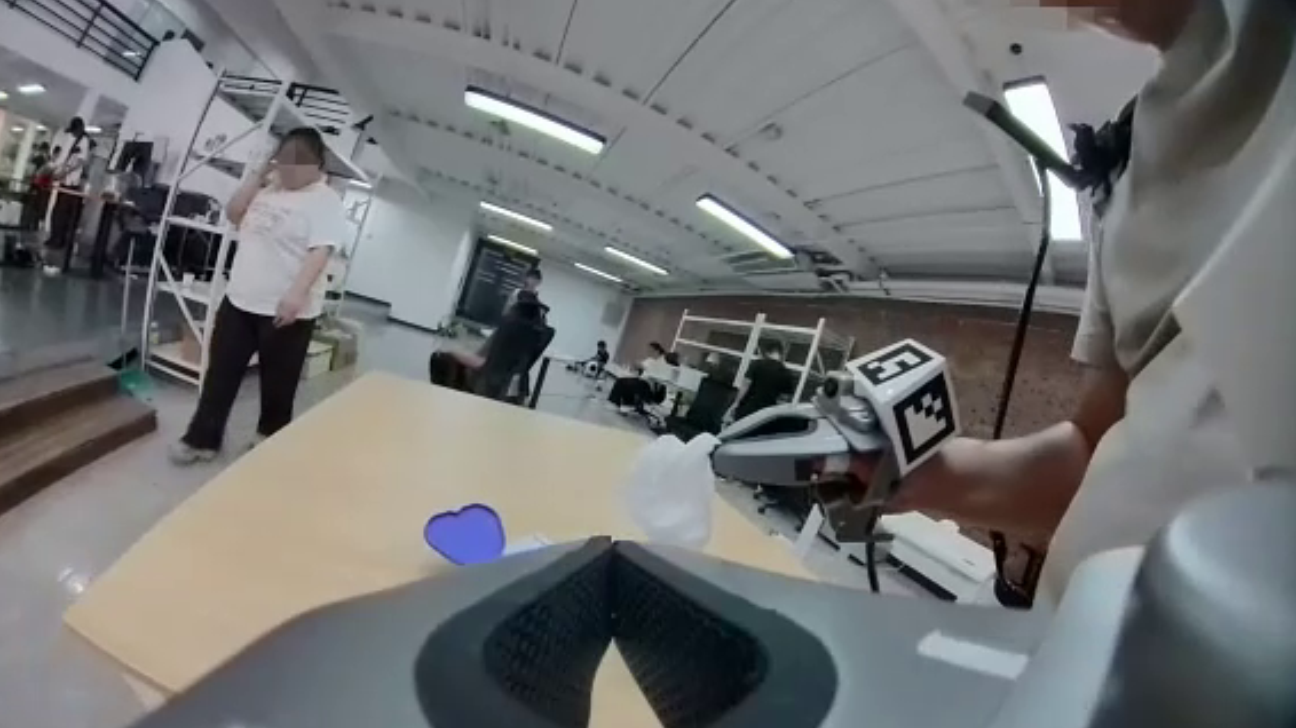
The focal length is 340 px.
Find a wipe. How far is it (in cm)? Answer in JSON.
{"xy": [674, 491], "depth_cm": 26.4}
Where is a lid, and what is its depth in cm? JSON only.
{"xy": [465, 534], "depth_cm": 37.1}
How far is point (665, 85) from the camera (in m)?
2.06
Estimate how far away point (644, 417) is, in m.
5.49
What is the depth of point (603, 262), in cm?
562.4
